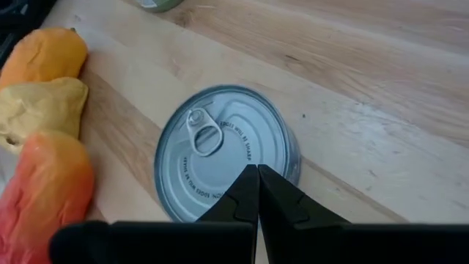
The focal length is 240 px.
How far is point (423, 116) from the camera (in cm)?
12.2
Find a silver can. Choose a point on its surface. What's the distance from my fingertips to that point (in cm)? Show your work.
Where the fingertips would meet: at (257, 173), depth: about 10.9 cm
Silver can: at (227, 132), depth: about 13.1 cm
Forward = object depth - fingertip depth = 13.1 - 10.9 = 2.2 cm
Right of the fingertips: about -1.4 cm
Down from the fingertips: about -1.9 cm
Total distance = sqrt(forward^2 + right^2 + down^2) = sqrt(2.2^2 + (-1.4)^2 + (-1.9)^2) = 3.2 cm
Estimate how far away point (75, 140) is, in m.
0.20
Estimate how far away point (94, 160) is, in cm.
22.9
